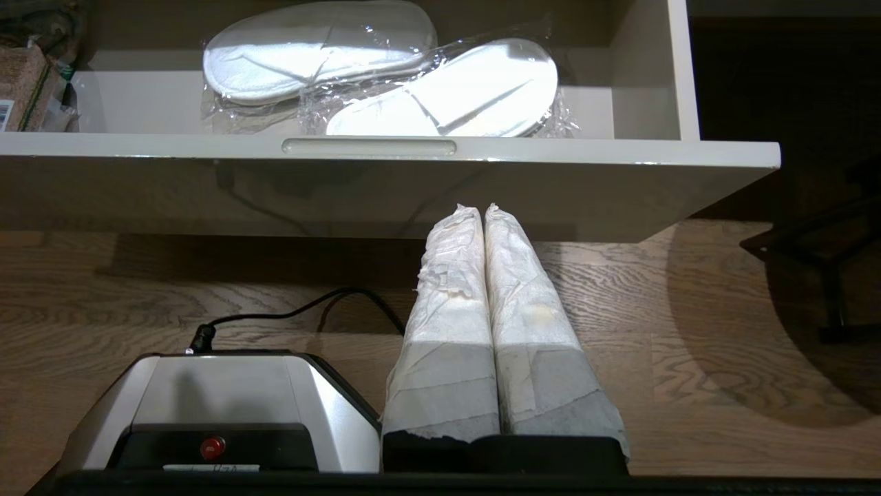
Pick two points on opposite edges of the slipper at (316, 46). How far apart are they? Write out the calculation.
Real size ≈ 27.1 cm
Endpoints: (204, 71), (430, 21)
Size in pixels = sqrt((430 - 204)^2 + (71 - 21)^2) = 231 px
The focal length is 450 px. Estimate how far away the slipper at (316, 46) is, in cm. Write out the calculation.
Depth = focal length * real size / size in pixels = 450 * 27.1 / 231 = 52.8 cm
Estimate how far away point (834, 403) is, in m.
0.84
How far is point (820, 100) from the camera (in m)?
0.94
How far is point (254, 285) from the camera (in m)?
0.91
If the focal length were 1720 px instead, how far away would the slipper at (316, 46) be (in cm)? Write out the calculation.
Depth = focal length * real size / size in pixels = 1720 * 27.1 / 231 = 201.8 cm
